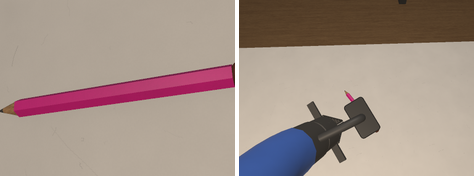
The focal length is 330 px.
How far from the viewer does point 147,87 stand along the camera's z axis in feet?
0.472

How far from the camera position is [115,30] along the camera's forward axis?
173 millimetres

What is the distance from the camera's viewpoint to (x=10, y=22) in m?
0.211

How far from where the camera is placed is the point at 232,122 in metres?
0.132

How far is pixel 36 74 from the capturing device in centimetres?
18.8

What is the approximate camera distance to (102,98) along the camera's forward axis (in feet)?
0.502

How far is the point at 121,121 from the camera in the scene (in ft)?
0.510
